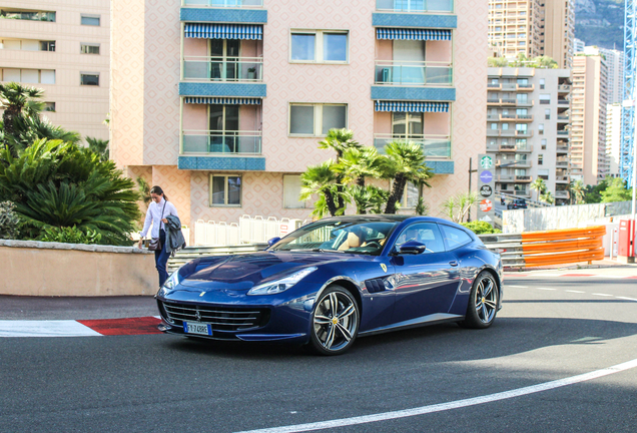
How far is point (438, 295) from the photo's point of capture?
764 cm

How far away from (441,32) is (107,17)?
36.6m

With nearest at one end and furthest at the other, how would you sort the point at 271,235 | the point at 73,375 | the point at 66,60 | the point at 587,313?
1. the point at 73,375
2. the point at 587,313
3. the point at 271,235
4. the point at 66,60

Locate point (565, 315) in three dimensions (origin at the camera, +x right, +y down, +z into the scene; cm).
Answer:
(361, 144, 995)

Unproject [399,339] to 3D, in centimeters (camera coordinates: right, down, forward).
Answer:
(91, 139, 769)

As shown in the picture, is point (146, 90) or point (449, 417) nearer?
point (449, 417)

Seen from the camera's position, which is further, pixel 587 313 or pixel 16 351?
pixel 587 313

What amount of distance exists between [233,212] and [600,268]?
16.3 metres

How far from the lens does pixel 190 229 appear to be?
30.8 metres

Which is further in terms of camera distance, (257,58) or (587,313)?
(257,58)

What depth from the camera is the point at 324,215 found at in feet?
69.6

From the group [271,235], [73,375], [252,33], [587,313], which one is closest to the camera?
[73,375]

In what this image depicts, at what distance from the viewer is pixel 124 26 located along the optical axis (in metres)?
31.4

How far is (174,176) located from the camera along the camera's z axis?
32.3 meters

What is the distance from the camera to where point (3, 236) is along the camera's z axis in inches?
460

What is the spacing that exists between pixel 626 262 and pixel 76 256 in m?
18.8

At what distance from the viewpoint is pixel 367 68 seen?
31.2 m

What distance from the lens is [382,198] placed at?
804 inches

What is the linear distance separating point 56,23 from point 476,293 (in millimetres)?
56367

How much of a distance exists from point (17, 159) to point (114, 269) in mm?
3739

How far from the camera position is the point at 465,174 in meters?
31.8

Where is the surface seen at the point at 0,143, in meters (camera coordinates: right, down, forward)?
(-9.87, -2.25, 21.11)

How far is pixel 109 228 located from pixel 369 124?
19.4 meters
